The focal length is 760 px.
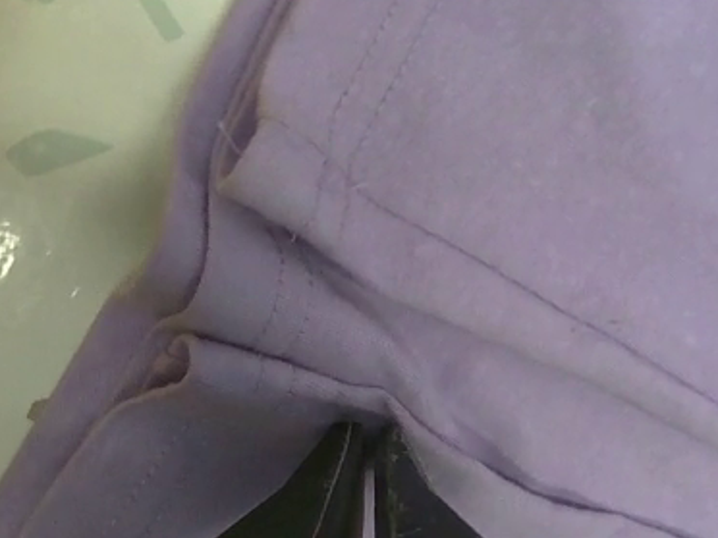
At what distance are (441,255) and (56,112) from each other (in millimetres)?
73

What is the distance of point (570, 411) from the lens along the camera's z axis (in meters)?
0.172

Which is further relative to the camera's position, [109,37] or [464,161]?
[464,161]

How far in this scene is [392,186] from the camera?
145 mm

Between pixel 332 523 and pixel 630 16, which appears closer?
pixel 332 523

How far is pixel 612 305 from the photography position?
0.164 meters

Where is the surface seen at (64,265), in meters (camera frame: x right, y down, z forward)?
(-0.049, 0.000, 0.129)

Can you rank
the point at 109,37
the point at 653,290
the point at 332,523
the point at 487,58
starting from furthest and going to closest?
the point at 653,290
the point at 487,58
the point at 109,37
the point at 332,523

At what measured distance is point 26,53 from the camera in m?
0.120

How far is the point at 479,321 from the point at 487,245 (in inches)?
0.63

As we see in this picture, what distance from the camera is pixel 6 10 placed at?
0.388 feet

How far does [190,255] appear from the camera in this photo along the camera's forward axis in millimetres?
134

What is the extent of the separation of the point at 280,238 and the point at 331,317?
0.019 meters

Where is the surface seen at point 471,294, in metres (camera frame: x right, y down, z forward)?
(0.023, 0.005, 0.154)

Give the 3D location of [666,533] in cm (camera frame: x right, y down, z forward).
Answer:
(8.1, 6.9, 18.8)

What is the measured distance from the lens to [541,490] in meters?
0.175

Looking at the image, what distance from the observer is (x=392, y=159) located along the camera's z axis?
14.3 centimetres

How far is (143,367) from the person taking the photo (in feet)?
0.450

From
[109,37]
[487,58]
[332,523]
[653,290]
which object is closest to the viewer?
[332,523]

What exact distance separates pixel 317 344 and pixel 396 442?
0.027 m

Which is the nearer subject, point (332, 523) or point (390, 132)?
point (332, 523)

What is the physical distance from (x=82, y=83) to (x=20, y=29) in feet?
0.037

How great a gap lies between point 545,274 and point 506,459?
0.045 metres
